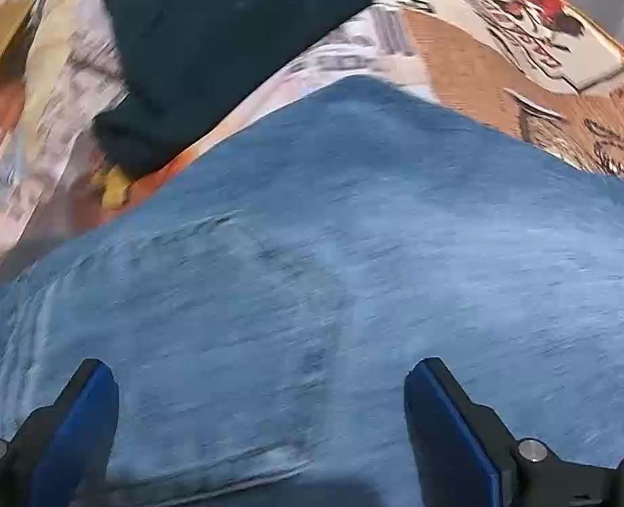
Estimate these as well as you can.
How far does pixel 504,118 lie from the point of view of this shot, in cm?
30.4cm from the camera.
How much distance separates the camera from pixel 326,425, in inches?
About 4.3in.
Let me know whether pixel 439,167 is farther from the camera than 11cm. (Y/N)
Y
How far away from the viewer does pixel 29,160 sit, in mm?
Roughly 293mm.
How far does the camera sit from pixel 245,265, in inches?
Maybe 5.9in.
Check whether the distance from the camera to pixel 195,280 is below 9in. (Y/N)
Y
